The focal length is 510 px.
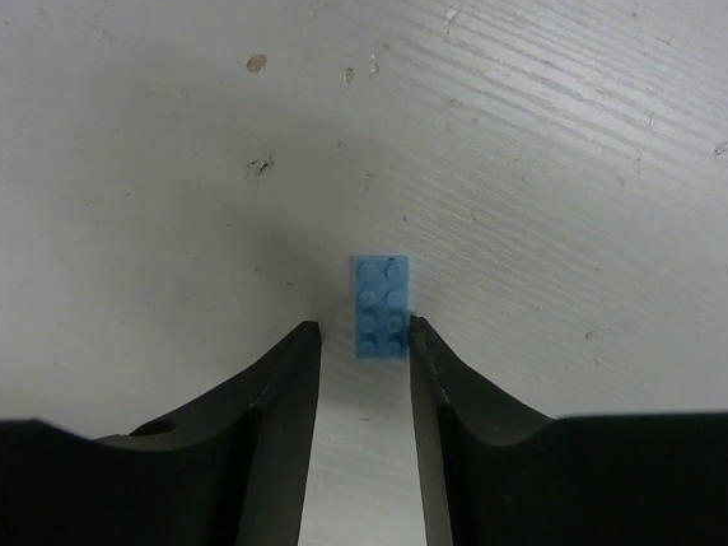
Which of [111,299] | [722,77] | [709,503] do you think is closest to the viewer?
[709,503]

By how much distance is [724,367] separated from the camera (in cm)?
15.4

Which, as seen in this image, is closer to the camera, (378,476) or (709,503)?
(709,503)

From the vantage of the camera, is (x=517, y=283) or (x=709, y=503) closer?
(x=709, y=503)

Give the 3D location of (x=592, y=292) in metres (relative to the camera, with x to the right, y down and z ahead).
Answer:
(0.068, 0.006, 0.148)

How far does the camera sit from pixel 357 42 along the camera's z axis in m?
0.130

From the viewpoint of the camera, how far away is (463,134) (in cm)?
13.6

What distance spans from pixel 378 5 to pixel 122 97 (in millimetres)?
72

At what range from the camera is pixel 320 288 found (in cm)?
15.0

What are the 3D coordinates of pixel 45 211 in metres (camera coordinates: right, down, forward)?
(-0.091, -0.018, 0.146)

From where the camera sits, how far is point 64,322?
0.156 metres

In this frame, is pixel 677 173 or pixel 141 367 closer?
pixel 677 173

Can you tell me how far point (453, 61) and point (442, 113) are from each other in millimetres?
14

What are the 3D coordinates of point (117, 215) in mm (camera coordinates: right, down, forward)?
(-70, -16, 145)

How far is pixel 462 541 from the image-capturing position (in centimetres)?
6.3

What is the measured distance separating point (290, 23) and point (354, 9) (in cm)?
1.7

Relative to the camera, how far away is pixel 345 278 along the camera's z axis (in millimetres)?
149

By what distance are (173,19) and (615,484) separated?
14.2 centimetres

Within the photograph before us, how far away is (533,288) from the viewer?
0.148m

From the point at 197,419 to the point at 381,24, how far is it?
0.105 metres

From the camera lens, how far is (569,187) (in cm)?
13.9

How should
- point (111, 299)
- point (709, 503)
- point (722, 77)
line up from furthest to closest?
point (111, 299), point (722, 77), point (709, 503)

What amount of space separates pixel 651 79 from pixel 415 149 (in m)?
0.066
